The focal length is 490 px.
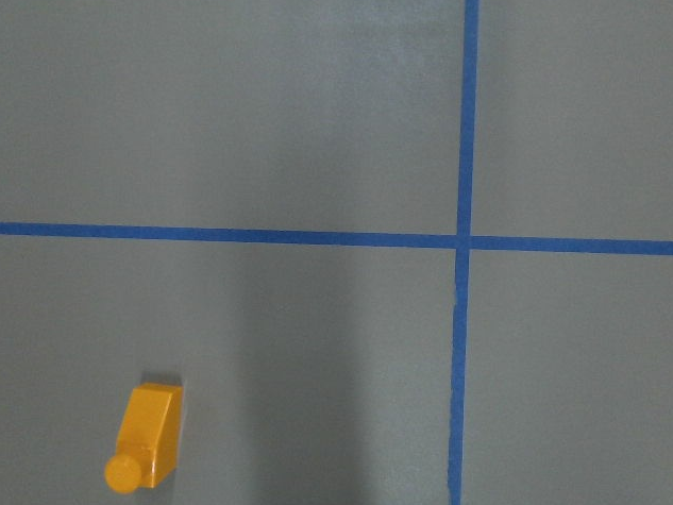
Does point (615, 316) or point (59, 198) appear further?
point (59, 198)

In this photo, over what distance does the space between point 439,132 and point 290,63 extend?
12.4cm

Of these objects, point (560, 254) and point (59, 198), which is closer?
point (560, 254)

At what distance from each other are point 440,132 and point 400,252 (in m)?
0.093

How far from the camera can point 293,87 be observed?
0.372m

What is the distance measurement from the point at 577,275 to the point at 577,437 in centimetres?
11.6

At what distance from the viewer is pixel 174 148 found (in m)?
0.381

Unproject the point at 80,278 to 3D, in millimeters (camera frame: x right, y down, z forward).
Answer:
(-202, 20, 389)

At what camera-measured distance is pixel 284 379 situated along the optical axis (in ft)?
1.222

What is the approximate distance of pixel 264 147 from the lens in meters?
0.374

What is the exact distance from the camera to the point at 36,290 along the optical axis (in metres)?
0.393

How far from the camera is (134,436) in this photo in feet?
1.139

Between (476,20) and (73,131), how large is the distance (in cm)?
32.1

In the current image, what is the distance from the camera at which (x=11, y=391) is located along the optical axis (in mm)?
394

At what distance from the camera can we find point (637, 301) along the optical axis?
1.139ft

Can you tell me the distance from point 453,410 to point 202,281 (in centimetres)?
21.2

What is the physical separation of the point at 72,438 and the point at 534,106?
43.4 centimetres

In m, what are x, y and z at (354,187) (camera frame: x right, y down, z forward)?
(0.014, -0.049, 0.367)

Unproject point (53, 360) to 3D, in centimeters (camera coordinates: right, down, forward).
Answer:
(-22.5, 8.6, 39.1)

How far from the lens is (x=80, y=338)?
389mm
